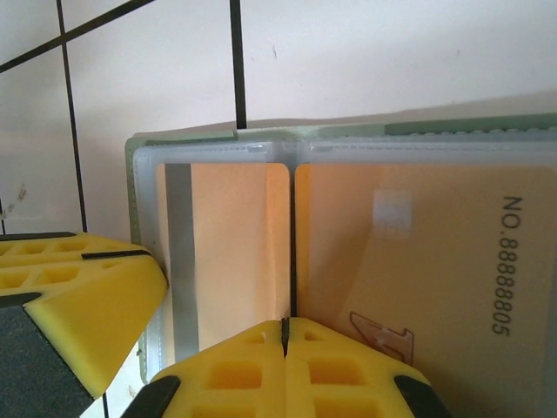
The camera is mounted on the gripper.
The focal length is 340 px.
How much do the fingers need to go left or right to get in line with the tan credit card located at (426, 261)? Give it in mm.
right: 27 mm
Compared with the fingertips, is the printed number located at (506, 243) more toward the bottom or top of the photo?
top
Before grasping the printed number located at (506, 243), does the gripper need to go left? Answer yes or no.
no
